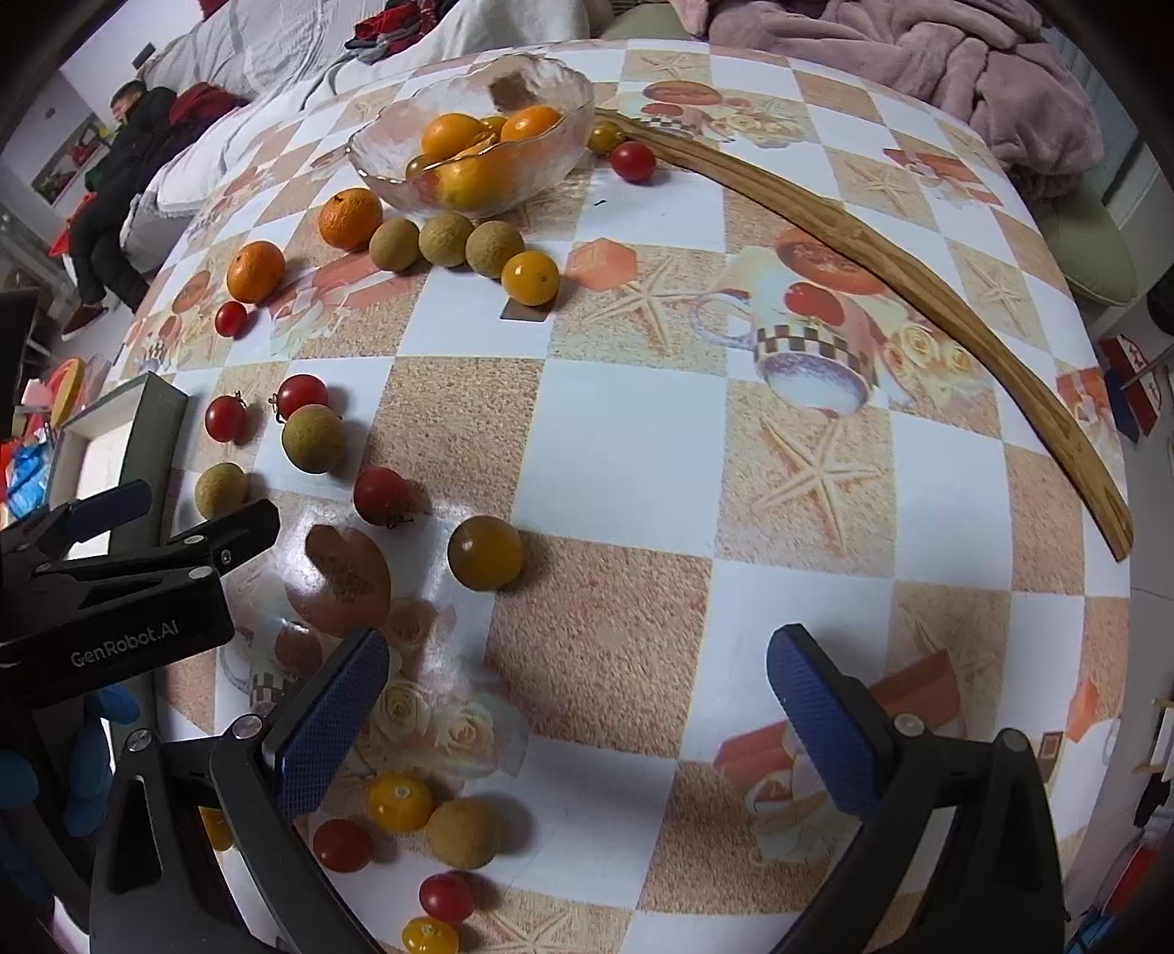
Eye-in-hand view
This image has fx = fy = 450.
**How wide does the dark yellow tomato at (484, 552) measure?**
2.3 cm

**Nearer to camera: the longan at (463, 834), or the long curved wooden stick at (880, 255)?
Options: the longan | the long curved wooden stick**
the longan

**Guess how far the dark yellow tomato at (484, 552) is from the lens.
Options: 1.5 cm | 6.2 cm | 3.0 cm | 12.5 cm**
12.5 cm

